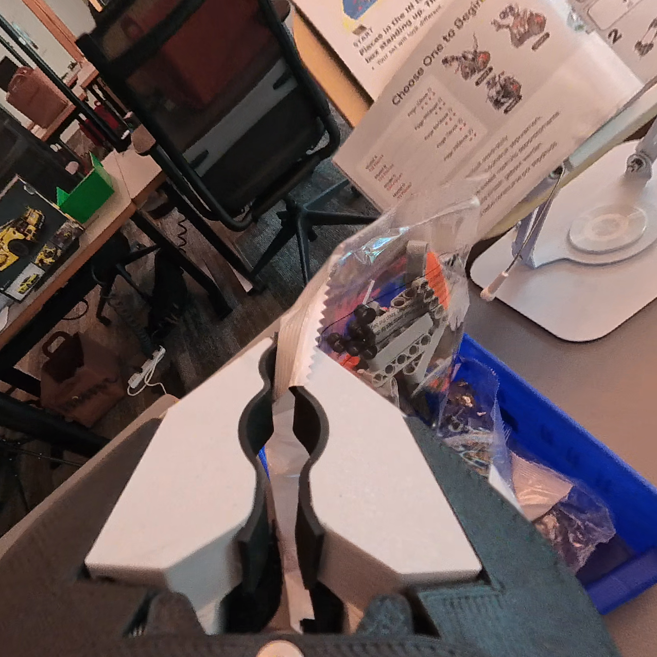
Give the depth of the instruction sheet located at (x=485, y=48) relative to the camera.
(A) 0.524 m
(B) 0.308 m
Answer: B
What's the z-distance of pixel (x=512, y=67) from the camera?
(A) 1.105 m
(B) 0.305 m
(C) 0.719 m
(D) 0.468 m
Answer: B
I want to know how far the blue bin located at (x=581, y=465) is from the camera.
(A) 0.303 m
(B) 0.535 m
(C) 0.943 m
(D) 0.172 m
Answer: A
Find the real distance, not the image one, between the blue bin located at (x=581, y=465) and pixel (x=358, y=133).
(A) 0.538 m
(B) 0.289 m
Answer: B
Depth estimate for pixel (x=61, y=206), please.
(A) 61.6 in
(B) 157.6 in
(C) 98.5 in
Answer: A
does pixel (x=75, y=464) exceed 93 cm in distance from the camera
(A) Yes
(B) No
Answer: A
